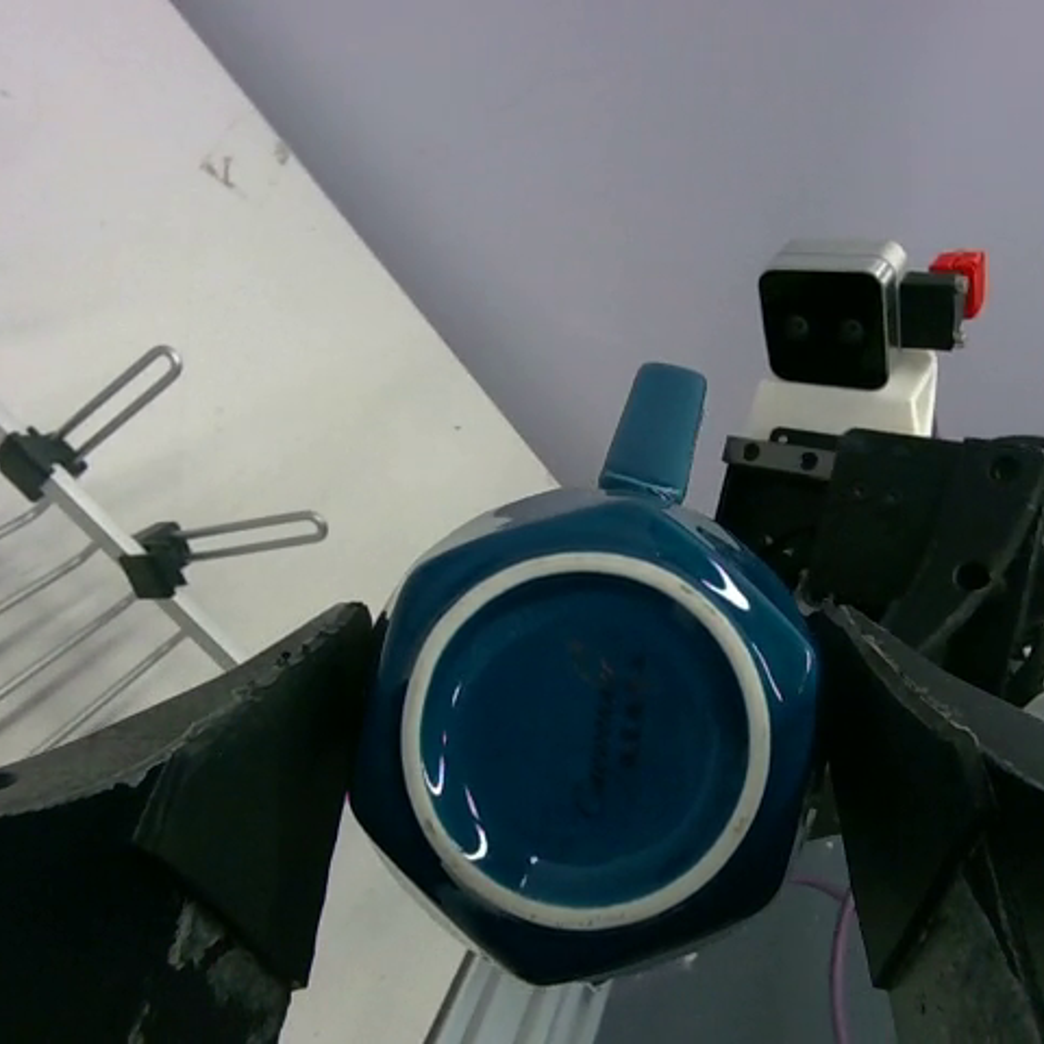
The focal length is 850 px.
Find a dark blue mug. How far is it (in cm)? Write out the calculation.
Location: (583, 777)
Endpoints: (411, 886), (773, 576)
Size in pixels = √((773 − 411)² + (886 − 576)²) = 477 px
Real size ≈ 6.6 cm
Depth = focal length × real size / size in pixels = 850 × 6.6 / 477 = 11.8 cm
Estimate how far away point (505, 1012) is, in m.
0.433
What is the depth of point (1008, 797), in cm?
7.7
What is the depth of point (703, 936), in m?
0.114
